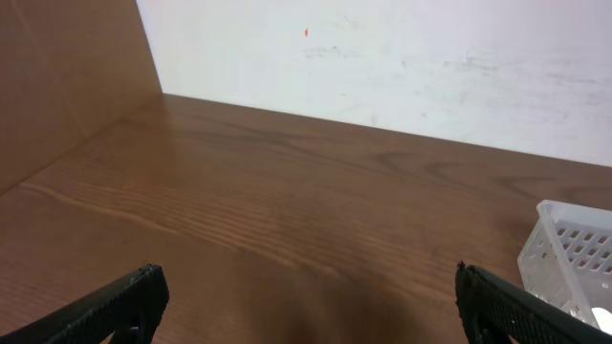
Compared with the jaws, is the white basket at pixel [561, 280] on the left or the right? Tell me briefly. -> Right, no doubt.
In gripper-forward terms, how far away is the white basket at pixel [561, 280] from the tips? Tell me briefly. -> About 13.7 cm along the axis.
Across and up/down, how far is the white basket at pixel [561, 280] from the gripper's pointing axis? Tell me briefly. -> It's 23.0 cm right and 13.8 cm down.
